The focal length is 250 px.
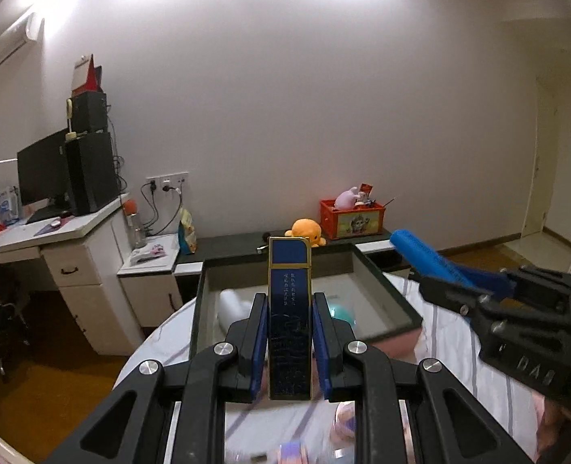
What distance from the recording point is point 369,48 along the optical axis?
1.134 metres

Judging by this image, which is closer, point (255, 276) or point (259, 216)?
point (255, 276)

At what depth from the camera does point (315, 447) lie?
0.578ft

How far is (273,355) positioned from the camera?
0.328 ft

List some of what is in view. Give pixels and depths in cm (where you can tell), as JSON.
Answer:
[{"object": "teal ball", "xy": [343, 314]}, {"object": "pink-walled storage box", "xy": [390, 293], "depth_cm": 33.7}]

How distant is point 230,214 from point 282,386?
133.2 cm

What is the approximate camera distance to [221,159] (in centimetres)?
125.6

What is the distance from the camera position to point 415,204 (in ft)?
5.237

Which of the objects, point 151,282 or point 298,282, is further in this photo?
point 151,282

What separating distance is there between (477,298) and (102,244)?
1.199m

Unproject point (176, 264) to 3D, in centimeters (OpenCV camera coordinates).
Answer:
(-52.5, 15.3, 111.0)

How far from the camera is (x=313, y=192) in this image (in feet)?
4.679

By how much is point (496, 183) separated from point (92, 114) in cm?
304.9

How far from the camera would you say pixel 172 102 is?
3.546ft

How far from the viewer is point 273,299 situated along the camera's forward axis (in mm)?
107

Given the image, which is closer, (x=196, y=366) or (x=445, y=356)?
(x=196, y=366)

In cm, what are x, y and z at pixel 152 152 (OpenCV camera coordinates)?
(-71.8, -43.3, 116.0)

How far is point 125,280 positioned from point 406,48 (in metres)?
2.117
